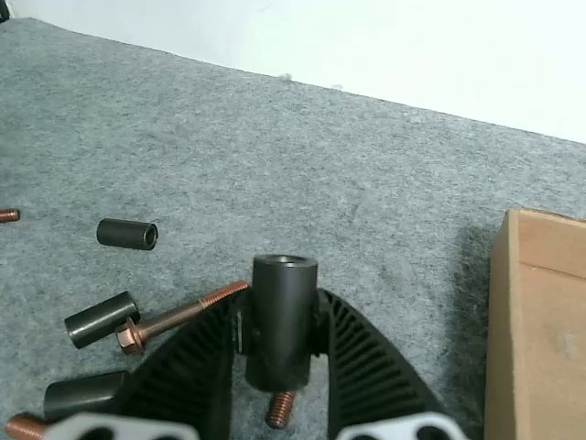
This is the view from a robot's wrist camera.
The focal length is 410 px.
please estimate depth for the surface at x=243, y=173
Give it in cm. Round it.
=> It's 33cm away.
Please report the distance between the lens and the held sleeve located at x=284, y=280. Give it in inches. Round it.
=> Its depth is about 5in.
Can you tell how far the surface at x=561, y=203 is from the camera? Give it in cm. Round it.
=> The depth is 31cm.
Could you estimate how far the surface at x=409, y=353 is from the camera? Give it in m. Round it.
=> 0.22m, roughly.
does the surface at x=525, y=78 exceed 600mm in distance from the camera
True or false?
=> false
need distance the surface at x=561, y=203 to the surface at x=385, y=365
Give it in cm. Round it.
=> It's about 29cm.
